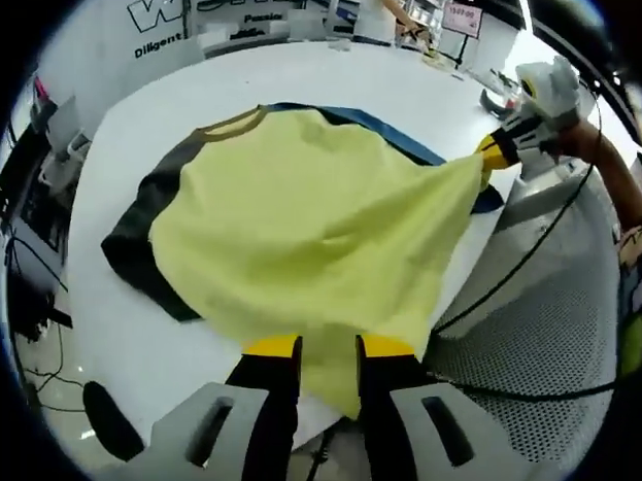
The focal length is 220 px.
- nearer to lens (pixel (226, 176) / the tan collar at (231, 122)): pixel (226, 176)
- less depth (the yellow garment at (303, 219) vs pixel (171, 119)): yellow garment at (303, 219)
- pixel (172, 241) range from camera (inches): 6.7
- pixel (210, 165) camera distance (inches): 9.7
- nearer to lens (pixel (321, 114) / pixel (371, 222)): pixel (371, 222)
